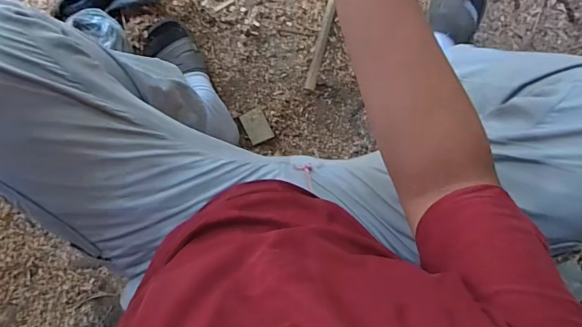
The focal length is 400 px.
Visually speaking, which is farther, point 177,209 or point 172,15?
point 172,15

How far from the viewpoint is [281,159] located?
53.8cm

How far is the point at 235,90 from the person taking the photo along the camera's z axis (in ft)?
2.769

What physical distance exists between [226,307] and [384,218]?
26.6 centimetres

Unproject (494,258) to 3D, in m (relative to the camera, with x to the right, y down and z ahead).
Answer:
(0.142, 0.067, 0.276)

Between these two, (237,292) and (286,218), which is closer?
(237,292)

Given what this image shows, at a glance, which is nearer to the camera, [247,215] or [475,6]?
[247,215]

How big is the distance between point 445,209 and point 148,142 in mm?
325

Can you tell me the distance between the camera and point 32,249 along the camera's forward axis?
0.818 m

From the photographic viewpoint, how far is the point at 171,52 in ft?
2.463

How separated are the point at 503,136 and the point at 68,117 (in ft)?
1.465

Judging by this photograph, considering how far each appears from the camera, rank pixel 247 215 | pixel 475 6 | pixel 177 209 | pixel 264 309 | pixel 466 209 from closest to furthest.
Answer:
pixel 264 309 → pixel 466 209 → pixel 247 215 → pixel 177 209 → pixel 475 6

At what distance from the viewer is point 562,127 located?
39.0 centimetres

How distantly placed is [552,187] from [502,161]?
5.0 centimetres

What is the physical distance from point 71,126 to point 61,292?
1.900 feet

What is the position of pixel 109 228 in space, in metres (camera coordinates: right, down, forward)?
(-0.205, 0.073, 0.446)

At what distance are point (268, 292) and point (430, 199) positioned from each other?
17.4 cm

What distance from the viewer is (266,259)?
0.303 meters

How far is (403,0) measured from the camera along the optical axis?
30.5cm

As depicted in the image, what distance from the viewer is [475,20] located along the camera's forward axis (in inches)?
30.47

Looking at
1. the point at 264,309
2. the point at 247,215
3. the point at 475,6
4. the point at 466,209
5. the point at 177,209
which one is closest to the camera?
the point at 264,309

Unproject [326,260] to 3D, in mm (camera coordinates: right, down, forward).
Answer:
(28, 77, 314)

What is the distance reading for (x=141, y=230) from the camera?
45.9 cm
